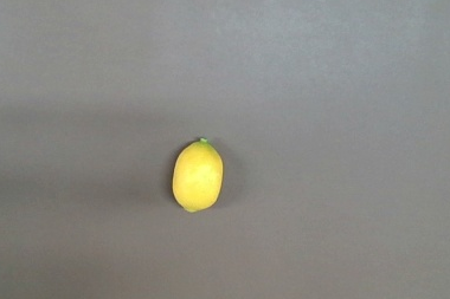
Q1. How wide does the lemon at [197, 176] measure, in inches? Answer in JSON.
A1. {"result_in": 2.3}

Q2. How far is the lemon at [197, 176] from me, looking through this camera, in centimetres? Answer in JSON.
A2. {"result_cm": 55.0}

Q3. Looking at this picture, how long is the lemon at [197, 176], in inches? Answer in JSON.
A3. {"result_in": 3.4}

